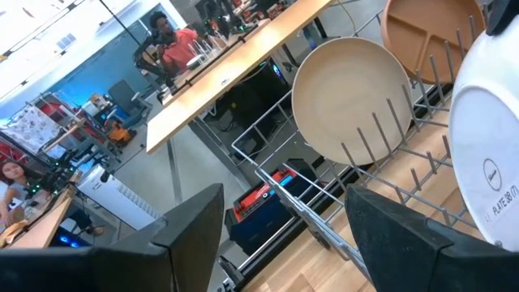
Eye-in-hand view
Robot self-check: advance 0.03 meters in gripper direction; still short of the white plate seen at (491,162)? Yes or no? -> yes
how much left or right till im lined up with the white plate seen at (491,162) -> 0.156 meters right
